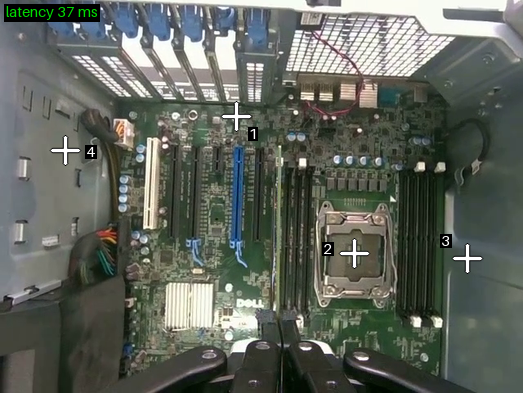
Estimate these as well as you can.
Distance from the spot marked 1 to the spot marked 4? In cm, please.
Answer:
15.4 cm
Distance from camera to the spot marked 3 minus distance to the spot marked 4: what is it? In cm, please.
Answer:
5.3 cm
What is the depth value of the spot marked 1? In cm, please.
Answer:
32.1 cm
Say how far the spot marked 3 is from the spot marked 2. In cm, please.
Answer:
10.1 cm
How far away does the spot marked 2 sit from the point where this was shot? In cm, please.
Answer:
31.8 cm
